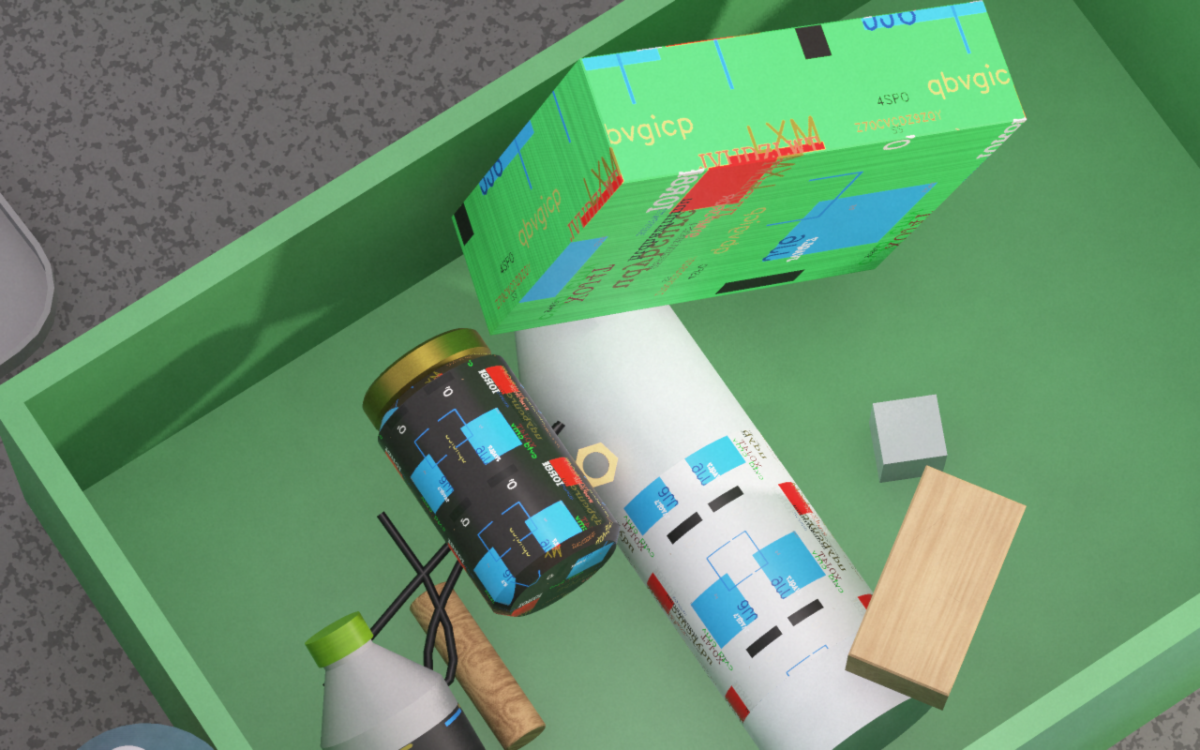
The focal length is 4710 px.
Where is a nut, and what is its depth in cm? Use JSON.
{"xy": [609, 457], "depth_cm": 224.3}
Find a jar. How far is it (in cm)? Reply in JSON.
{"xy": [490, 472], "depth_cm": 218.8}
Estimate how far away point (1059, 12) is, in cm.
241.1
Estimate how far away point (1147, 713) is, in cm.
227.4
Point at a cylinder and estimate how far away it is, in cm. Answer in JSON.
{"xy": [483, 674], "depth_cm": 227.7}
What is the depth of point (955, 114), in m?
2.171
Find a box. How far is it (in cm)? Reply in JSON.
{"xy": [734, 164], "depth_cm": 211.6}
